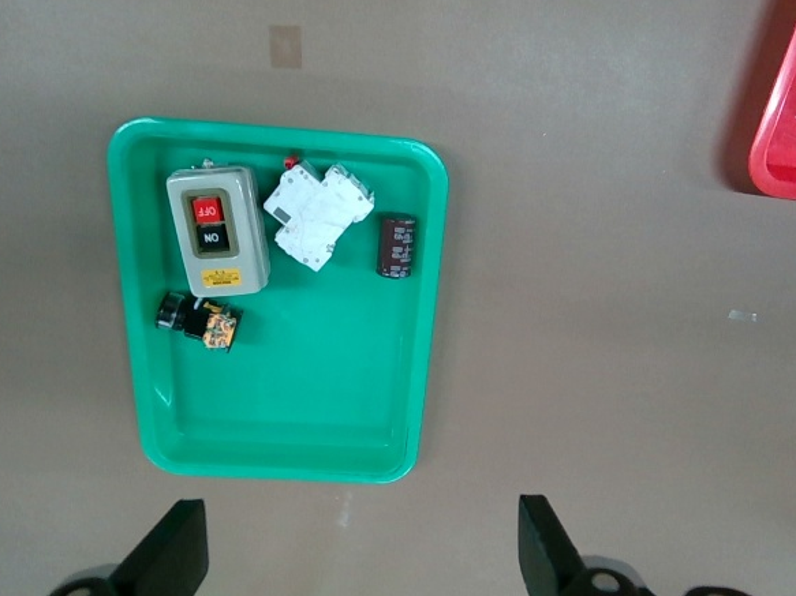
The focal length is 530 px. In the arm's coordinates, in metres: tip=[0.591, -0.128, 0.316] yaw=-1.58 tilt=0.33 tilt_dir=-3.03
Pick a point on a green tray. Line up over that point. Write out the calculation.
Green tray: at (314, 397)
Where the gripper would land: (369, 230)
Gap right in the image ≈ -0.061 m
Gap up in the image ≈ -0.168 m
Image right, in the arm's axes = (cos(yaw), sin(yaw)) = (cos(-1.58), sin(-1.58)) = (-0.009, -1.000)
Image up, in the arm's axes = (-sin(yaw), cos(yaw)) = (1.000, -0.009)
Move = gap right · image right + gap up · image up = -0.061 · (-0.009, -1.000) + (-0.168) · (1.000, -0.009) = (-0.167, 0.063) m
Goal = tip + move = (0.591, -0.128) + (-0.167, 0.063) = (0.424, -0.065) m
Length of the move = √((-0.167)² + 0.063²) = 0.178 m
Lined up before the move (within 0.02 m)? 0.178 ≥ 0.02, so no
